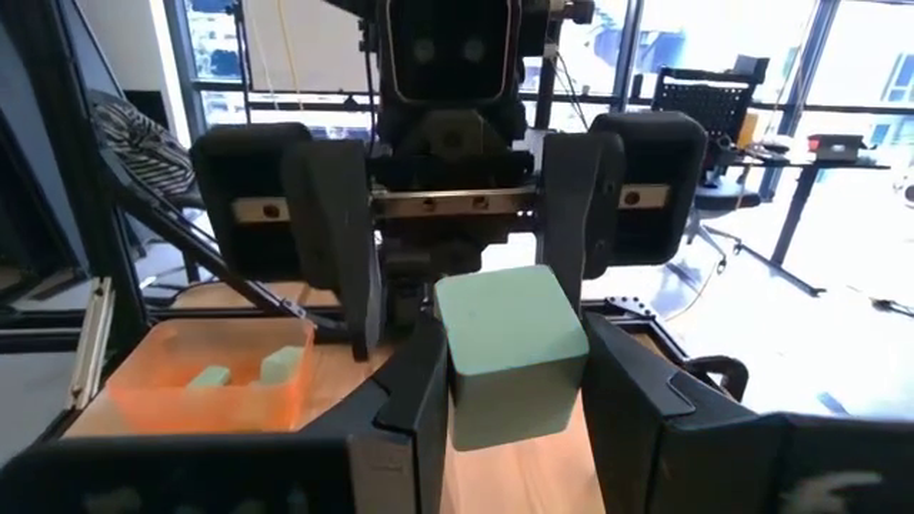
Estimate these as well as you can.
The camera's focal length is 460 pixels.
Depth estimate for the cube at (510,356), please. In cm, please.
9.0 cm.

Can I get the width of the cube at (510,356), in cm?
2.7 cm.

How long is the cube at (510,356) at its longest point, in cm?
4.0 cm.

